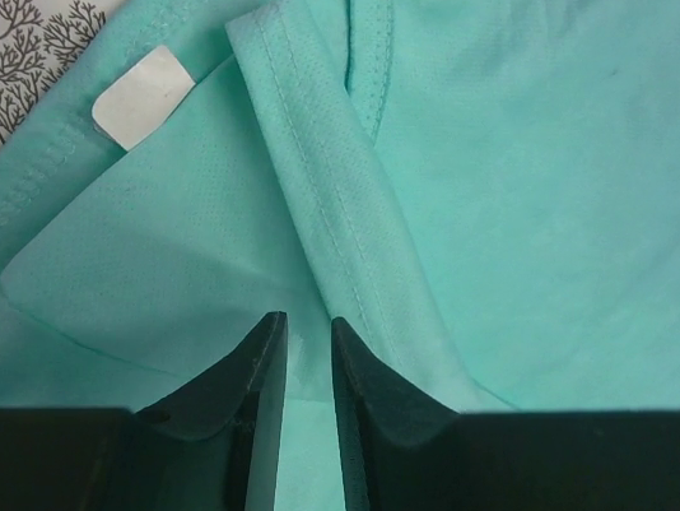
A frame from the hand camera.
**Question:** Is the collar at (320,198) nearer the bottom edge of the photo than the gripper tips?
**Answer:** No.

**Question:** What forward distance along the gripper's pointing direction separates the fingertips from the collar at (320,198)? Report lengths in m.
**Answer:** 0.025 m.

